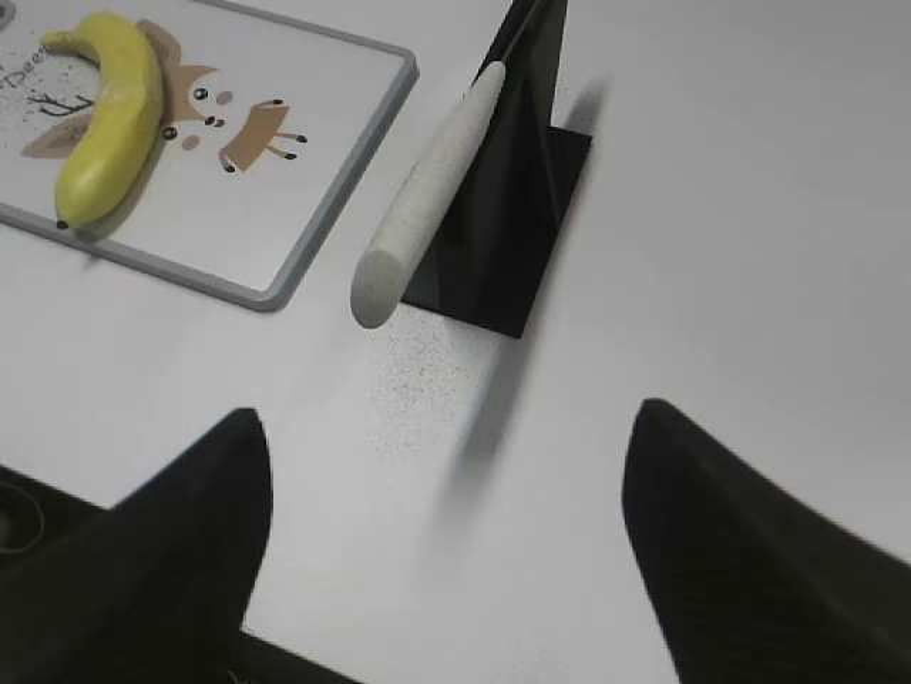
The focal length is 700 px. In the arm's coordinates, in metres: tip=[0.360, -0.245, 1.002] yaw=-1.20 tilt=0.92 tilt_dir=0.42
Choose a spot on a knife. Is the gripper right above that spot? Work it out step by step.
Knife: pixel (429, 193)
Spot straight below the gripper: (480, 607)
Gap right in the image ≈ -0.011 m
Gap up in the image ≈ 0.127 m
Image right, in the arm's axes = (cos(yaw), sin(yaw)) = (cos(-1.20), sin(-1.20)) = (0.362, -0.932)
Image up, in the arm's axes = (-sin(yaw), cos(yaw)) = (0.932, 0.362)
Move = gap right × image right + gap up × image up = -0.011 × (0.362, -0.932) + 0.127 × (0.932, 0.362) = (0.114, 0.056) m
New position = tip + move = (0.360, -0.245) + (0.114, 0.056) = (0.474, -0.189) m
Length of the move = √(0.114² + 0.056²) = 0.127 m
Lined up (within 0.02 m)? 0.127 ≥ 0.02, so no
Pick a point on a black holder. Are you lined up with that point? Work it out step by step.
Black holder: pixel (520, 214)
Spot straight below the gripper: (480, 607)
Gap right in the image ≈ 0.032 m
Gap up in the image ≈ 0.215 m
Image right, in the arm's axes = (cos(yaw), sin(yaw)) = (cos(-1.20), sin(-1.20)) = (0.362, -0.932)
Image up, in the arm's axes = (-sin(yaw), cos(yaw)) = (0.932, 0.362)
Move = gap right × image right + gap up × image up = 0.032 × (0.362, -0.932) + 0.215 × (0.932, 0.362) = (0.212, 0.048) m
New position = tip + move = (0.360, -0.245) + (0.212, 0.048) = (0.572, -0.197) m
Length of the move = √(0.212² + 0.048²) = 0.217 m
Lined up (within 0.02 m)? 0.217 ≥ 0.02, so no
